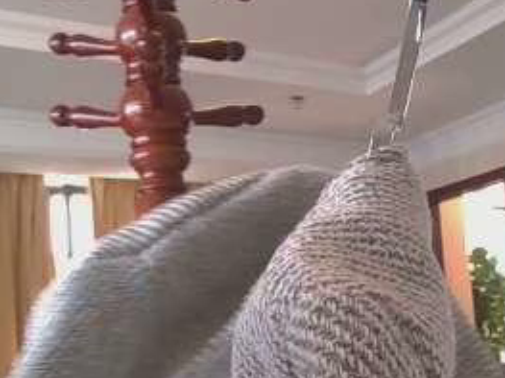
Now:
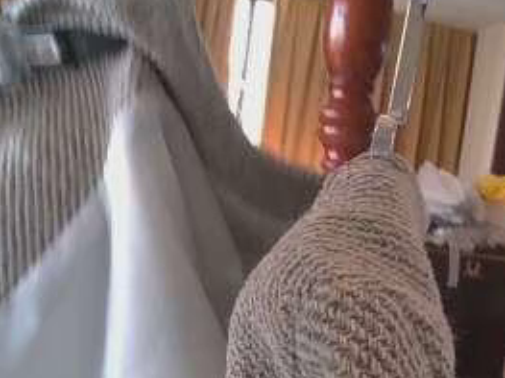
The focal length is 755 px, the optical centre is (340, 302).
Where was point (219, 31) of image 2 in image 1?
[38, 226]
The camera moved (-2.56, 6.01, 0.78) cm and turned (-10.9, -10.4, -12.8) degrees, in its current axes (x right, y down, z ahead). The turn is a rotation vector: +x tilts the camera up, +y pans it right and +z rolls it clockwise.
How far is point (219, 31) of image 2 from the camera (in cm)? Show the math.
Match in image 1: (38, 226)
Lens distortion: small
Without the rotation = (38, 226) rotated by (10.9, 10.4, 12.8) degrees = (217, 34)
Disparity in y = 34 - 31 = 3 px, too small to triangulate
Depth ≈ 504.7 cm
